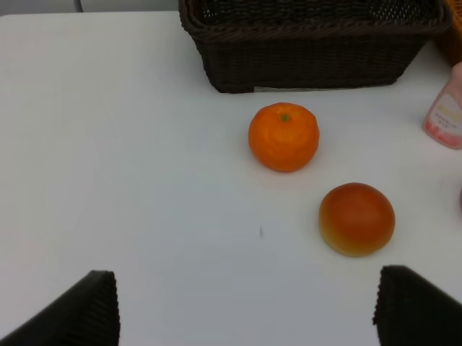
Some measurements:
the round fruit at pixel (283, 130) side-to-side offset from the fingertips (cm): 4.4 right
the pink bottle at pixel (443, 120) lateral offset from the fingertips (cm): 20.6 right
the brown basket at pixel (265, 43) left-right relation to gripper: right
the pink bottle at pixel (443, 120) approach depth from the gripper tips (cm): 32.3
